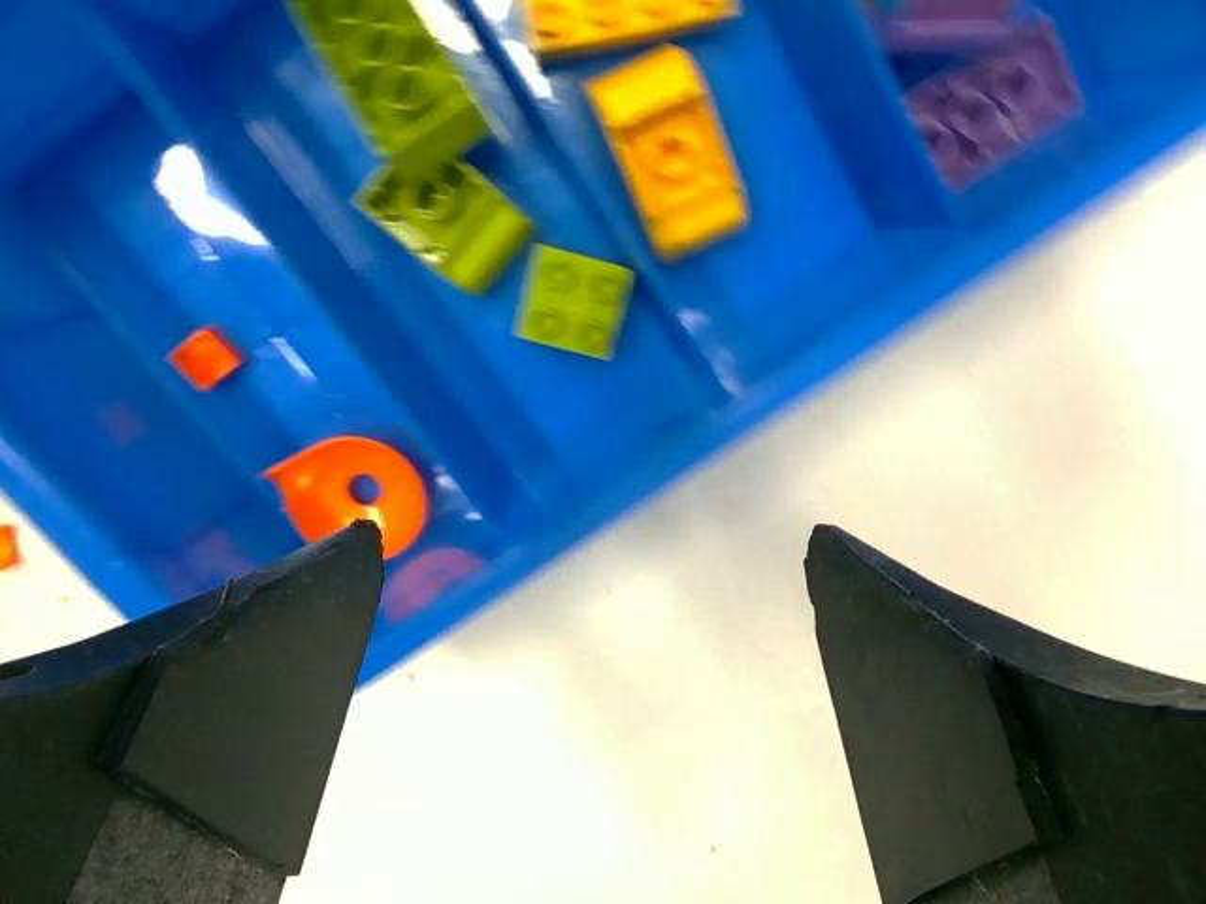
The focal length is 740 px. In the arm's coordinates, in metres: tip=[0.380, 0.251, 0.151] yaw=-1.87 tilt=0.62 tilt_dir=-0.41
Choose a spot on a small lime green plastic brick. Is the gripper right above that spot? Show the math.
Small lime green plastic brick: pixel (575, 292)
Where the gripper would land: (581, 407)
Offset right in the picture ≈ -0.002 m
Offset up in the picture ≈ 0.043 m
Picture right, in the arm's axes = (cos(yaw), sin(yaw)) = (cos(-1.87), sin(-1.87)) = (-0.295, -0.956)
Picture up, in the arm's axes = (-sin(yaw), cos(yaw)) = (0.956, -0.295)
Move = offset right * picture right + offset up * picture up = -0.002 * (-0.295, -0.956) + 0.043 * (0.956, -0.295) = (0.042, -0.011) m
Target = tip + move = (0.380, 0.251) + (0.042, -0.011) = (0.422, 0.240) m
Length of the move = sqrt(0.042^2 + (-0.011)^2) = 0.043 m
Lined up (within 0.02 m)? 0.043 >= 0.02, so no
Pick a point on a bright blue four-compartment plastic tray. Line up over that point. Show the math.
Bright blue four-compartment plastic tray: pixel (534, 441)
Where the gripper would land: (581, 407)
Offset right in the picture ≈ -0.018 m
Offset up in the picture ≈ -0.013 m
Picture right, in the arm's axes = (cos(yaw), sin(yaw)) = (cos(-1.87), sin(-1.87)) = (-0.295, -0.956)
Picture up, in the arm's axes = (-sin(yaw), cos(yaw)) = (0.956, -0.295)
Move = offset right * picture right + offset up * picture up = -0.018 * (-0.295, -0.956) + (-0.013) * (0.956, -0.295) = (-0.007, 0.021) m
Target = tip + move = (0.380, 0.251) + (-0.007, 0.021) = (0.373, 0.272) m
Length of the move = sqrt((-0.007)^2 + 0.021^2) = 0.022 m
Lined up before the move (within 0.02 m)? 0.022 >= 0.02, so no
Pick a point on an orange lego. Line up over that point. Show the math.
Orange lego: pixel (208, 358)
Where the gripper would land: (581, 407)
Offset right in the picture ≈ -0.130 m
Offset up in the picture ≈ 0.022 m
Picture right, in the arm's axes = (cos(yaw), sin(yaw)) = (cos(-1.87), sin(-1.87)) = (-0.295, -0.956)
Picture up, in the arm's axes = (-sin(yaw), cos(yaw)) = (0.956, -0.295)
Move = offset right * picture right + offset up * picture up = -0.130 * (-0.295, -0.956) + 0.022 * (0.956, -0.295) = (0.059, 0.118) m
Target = tip + move = (0.380, 0.251) + (0.059, 0.118) = (0.439, 0.369) m
Length of the move = sqrt(0.059^2 + 0.118^2) = 0.132 m
Lined up before the move (within 0.02 m)? 0.132 >= 0.02, so no
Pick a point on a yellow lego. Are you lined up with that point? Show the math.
Yellow lego: pixel (654, 108)
Where the gripper would land: (581, 407)
Offset right in the picture ≈ 0.024 m
Offset up in the picture ≈ 0.099 m
Picture right, in the arm's axes = (cos(yaw), sin(yaw)) = (cos(-1.87), sin(-1.87)) = (-0.295, -0.956)
Picture up, in the arm's axes = (-sin(yaw), cos(yaw)) = (0.956, -0.295)
Move = offset right * picture right + offset up * picture up = 0.024 * (-0.295, -0.956) + 0.099 * (0.956, -0.295) = (0.088, -0.052) m
Target = tip + move = (0.380, 0.251) + (0.088, -0.052) = (0.468, 0.199) m
Length of the move = sqrt(0.088^2 + (-0.052)^2) = 0.102 m
Lined up (within 0.02 m)? 0.102 >= 0.02, so no
